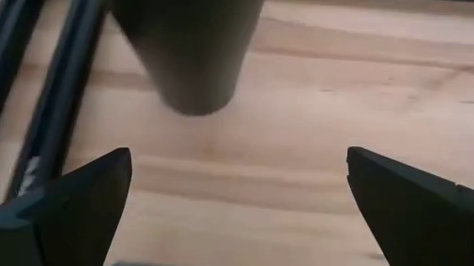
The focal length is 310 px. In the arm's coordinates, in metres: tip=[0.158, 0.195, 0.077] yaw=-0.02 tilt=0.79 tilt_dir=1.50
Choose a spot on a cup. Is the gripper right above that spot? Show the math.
Cup: at (194, 24)
Spot straight below the gripper: (224, 202)
Gap right in the picture ≈ -0.018 m
Gap up in the picture ≈ 0.052 m
Picture right, in the arm's axes = (cos(yaw), sin(yaw)) = (cos(-0.02), sin(-0.02)) = (1.000, -0.020)
Picture up, in the arm's axes = (-sin(yaw), cos(yaw)) = (0.020, 1.000)
Move = gap right × picture right + gap up × picture up = -0.018 × (1.000, -0.020) + 0.052 × (0.020, 1.000) = (-0.017, 0.052) m
New position = tip + move = (0.158, 0.195) + (-0.017, 0.052) = (0.141, 0.247) m
Length of the move = √((-0.017)² + 0.052²) = 0.055 m
Lined up (within 0.02 m)? 0.055 ≥ 0.02, so no
